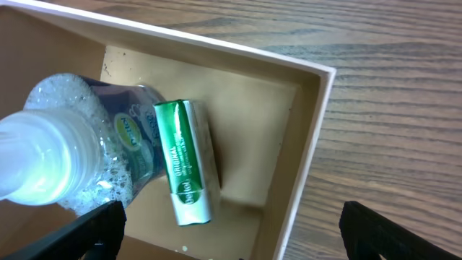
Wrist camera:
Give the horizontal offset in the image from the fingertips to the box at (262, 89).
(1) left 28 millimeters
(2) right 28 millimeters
2
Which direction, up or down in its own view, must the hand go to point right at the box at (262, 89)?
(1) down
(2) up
2
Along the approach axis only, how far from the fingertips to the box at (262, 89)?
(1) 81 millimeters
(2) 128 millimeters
2
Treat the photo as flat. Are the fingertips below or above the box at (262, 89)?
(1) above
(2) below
2
